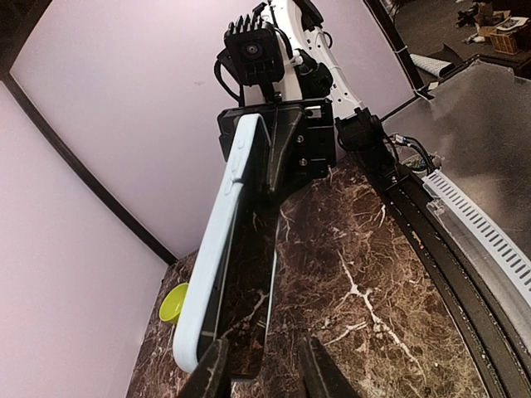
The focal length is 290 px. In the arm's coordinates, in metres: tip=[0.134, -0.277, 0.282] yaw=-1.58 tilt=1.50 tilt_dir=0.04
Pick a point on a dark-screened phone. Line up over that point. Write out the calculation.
Dark-screened phone: at (249, 282)
Spot straight below the gripper: below the image
Offset right in the image ≈ -0.009 m
Offset up in the image ≈ 0.043 m
Image right, in the arm's axes = (cos(yaw), sin(yaw)) = (cos(-1.58), sin(-1.58)) = (-0.009, -1.000)
Image up, in the arm's axes = (-sin(yaw), cos(yaw)) = (1.000, -0.009)
Move = offset right * image right + offset up * image up = -0.009 * (-0.009, -1.000) + 0.043 * (1.000, -0.009) = (0.043, 0.009) m
Goal = tip + move = (0.134, -0.277) + (0.043, 0.009) = (0.177, -0.268) m
Distance to move = sqrt(0.043^2 + 0.009^2) = 0.044 m
Lined up before the move (within 0.02 m)? 0.044 >= 0.02, so no
